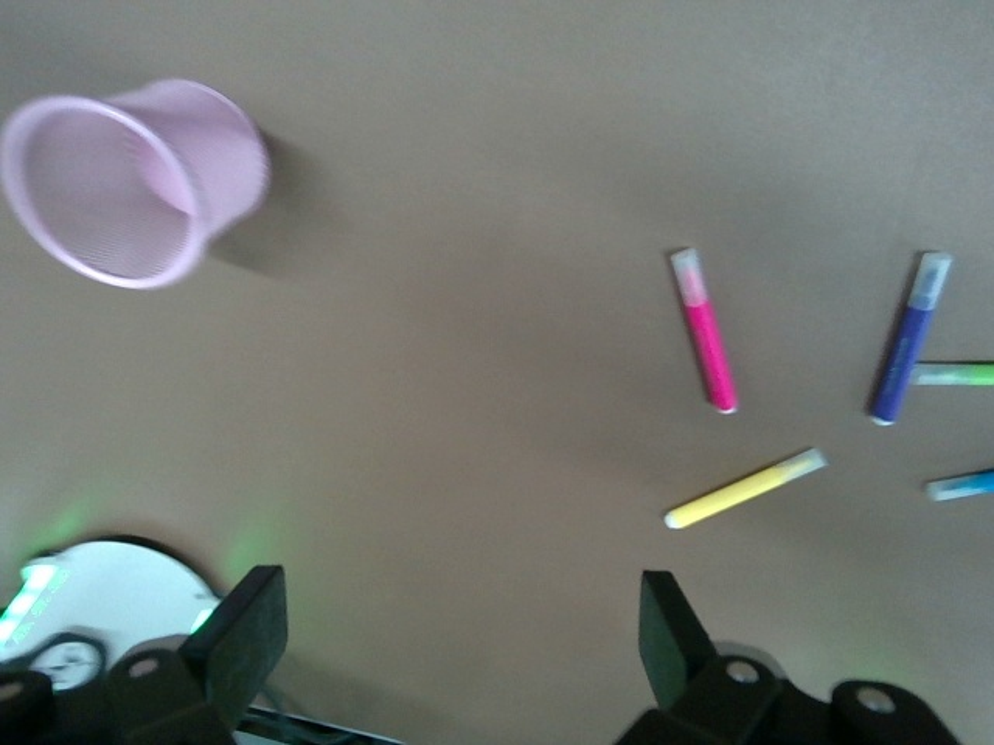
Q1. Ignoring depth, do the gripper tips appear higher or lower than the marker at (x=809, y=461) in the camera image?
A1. The gripper tips are lower in the camera image.

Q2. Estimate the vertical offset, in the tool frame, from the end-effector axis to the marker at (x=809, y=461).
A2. It's 2.9cm down.

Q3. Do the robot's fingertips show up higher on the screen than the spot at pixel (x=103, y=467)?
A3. No.

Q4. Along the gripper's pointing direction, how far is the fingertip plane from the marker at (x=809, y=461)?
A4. 30.4cm.

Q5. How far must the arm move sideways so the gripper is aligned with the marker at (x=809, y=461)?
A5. Something like 25.1cm right.

